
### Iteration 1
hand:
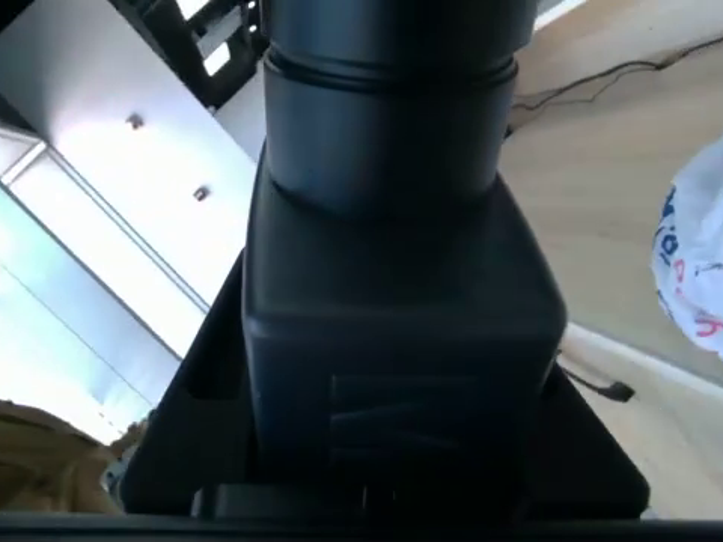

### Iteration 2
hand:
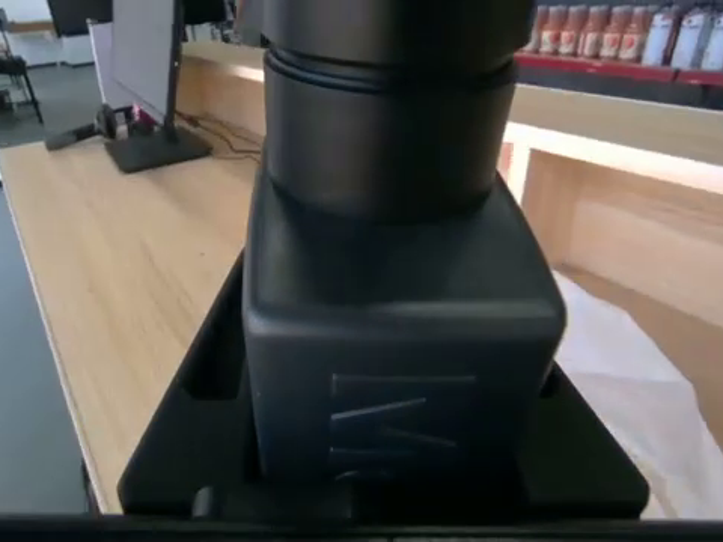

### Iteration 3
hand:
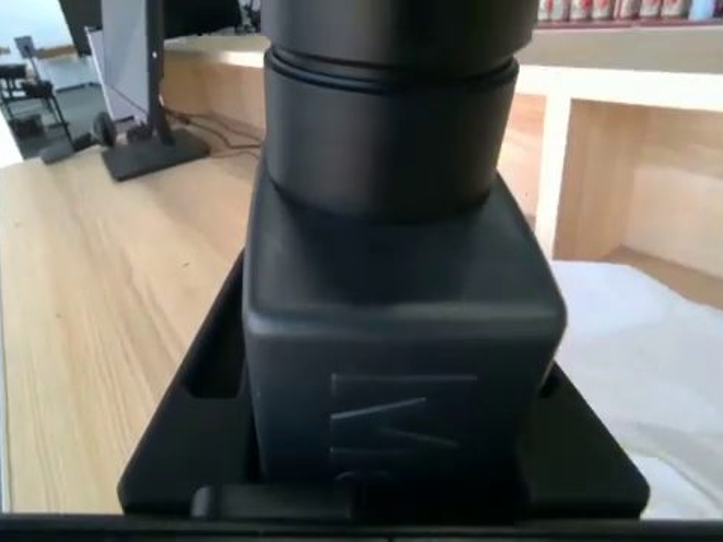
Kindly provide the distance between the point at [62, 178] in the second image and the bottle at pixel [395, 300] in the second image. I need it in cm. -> The point at [62, 178] in the second image and the bottle at pixel [395, 300] in the second image are 97.9 cm apart.

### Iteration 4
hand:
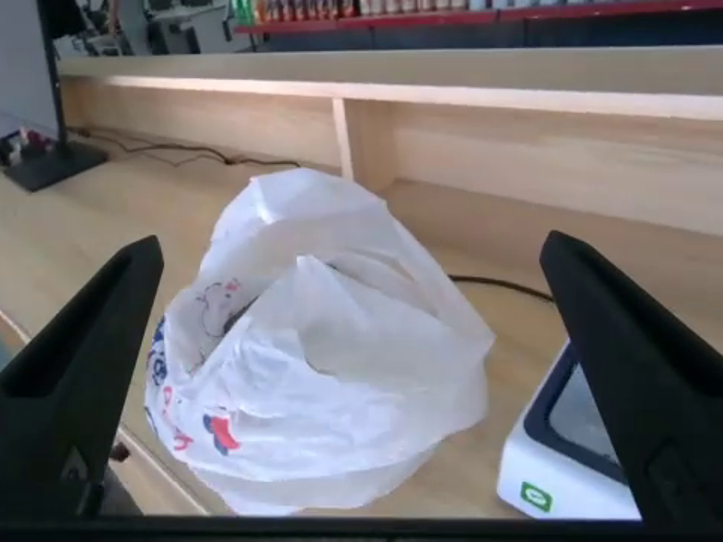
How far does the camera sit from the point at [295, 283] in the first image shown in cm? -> The distance from the camera to the point at [295, 283] in the first image shown is 5.7 cm.
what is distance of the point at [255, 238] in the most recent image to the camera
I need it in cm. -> The image puts the point at [255, 238] in the most recent image at a depth of 35.9 cm.
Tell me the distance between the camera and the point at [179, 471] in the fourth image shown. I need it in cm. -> Looking through the camera, the point at [179, 471] in the fourth image shown is about 38.3 cm away.
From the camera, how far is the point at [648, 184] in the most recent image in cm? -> Seen from the camera, the point at [648, 184] in the most recent image lies at a depth of 57.5 cm.
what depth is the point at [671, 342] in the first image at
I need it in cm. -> The point at [671, 342] in the first image appears at a camera distance of 37.1 cm.
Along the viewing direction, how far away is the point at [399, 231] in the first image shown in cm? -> The distance from the camera to the point at [399, 231] in the first image shown is 6.4 cm.
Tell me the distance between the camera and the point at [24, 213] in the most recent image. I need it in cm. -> The distance from the camera to the point at [24, 213] in the most recent image is 84.5 cm.
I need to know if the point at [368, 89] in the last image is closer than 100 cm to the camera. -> yep
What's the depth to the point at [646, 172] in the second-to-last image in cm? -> Along the camera's viewing axis, the point at [646, 172] in the second-to-last image is 43.2 cm out.
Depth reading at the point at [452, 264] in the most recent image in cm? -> Judging by eye, the point at [452, 264] in the most recent image is 57.6 cm from the camera.
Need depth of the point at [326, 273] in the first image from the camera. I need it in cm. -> The point at [326, 273] in the first image is at a depth of 5.8 cm.
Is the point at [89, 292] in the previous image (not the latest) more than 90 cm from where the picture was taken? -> nope
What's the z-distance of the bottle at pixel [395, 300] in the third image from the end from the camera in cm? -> The camera sees the bottle at pixel [395, 300] in the third image from the end at a depth of 5.7 cm.
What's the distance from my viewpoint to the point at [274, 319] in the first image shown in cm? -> The depth of the point at [274, 319] in the first image shown is 5.5 cm.
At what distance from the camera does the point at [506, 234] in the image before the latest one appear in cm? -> The point at [506, 234] in the image before the latest one has a depth from the camera of 6.9 cm.
